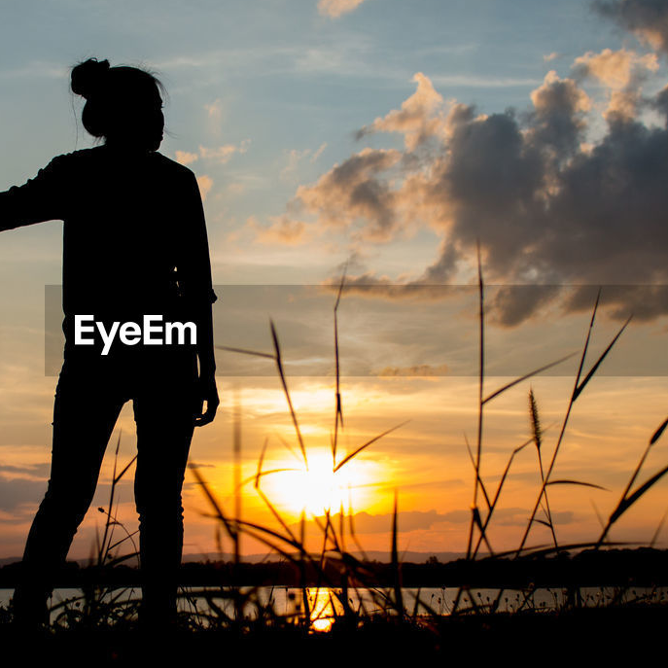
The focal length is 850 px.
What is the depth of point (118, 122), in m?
2.605
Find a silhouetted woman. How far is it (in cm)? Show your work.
Position in the image: (120, 284)
Endpoints: (115, 70), (145, 618)
Span in pixels = sqrt((145 - 115)**2 + (618 - 70)**2) = 549 px
Actual span ~ 161.4 cm
Distance = focal length * actual span / span in pixels = 850 * 161.4 / 549 = 249.9 cm
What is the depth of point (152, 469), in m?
2.497
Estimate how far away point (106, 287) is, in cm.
250.3
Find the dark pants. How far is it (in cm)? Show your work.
Position in the image: (83, 466)
Endpoints: (43, 620), (145, 362)
Span in pixels = sqrt((145 - 43)**2 + (620 - 362)**2) = 277 px
Actual span ~ 79.9 cm
Distance = focal length * actual span / span in pixels = 850 * 79.9 / 277 = 245.2 cm
